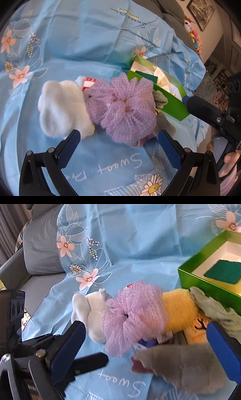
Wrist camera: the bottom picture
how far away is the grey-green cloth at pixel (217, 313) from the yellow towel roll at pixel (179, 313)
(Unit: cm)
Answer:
5.5 cm
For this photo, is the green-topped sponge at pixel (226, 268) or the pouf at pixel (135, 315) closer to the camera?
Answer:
The pouf
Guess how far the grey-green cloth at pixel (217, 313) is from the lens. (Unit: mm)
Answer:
154 mm
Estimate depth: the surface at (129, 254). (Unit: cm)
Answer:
45.7 cm
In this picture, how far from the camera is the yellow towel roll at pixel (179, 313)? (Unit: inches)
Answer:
7.7 in
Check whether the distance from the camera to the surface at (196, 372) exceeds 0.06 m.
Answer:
Yes
